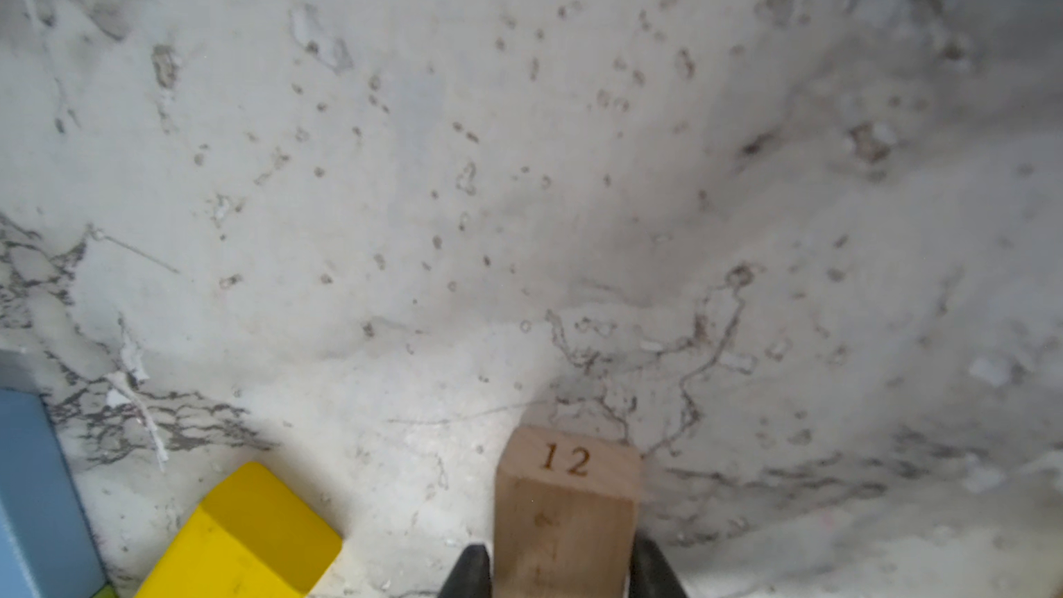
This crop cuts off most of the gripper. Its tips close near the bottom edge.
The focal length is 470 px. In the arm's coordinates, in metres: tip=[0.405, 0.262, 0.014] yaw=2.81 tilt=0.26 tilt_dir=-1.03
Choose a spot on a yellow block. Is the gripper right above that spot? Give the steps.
Yellow block: at (245, 561)
Spot straight below the gripper: (549, 574)
Error right in the picture ≈ -0.066 m
Error up in the picture ≈ -0.002 m
Picture right, in the arm's axes = (cos(yaw), sin(yaw)) = (cos(2.81), sin(2.81)) = (-0.946, 0.326)
Picture up, in the arm's axes = (-sin(yaw), cos(yaw)) = (-0.326, -0.946)
Move = error right × picture right + error up × picture up = -0.066 × (-0.946, 0.326) + (-0.002) × (-0.326, -0.946) = (0.063, -0.020) m
New position = tip + move = (0.405, 0.262) + (0.063, -0.020) = (0.468, 0.242) m
Distance to move = √(0.063² + (-0.020)²) = 0.066 m
Lined up (within 0.02 m)? 0.066 ≥ 0.02, so no
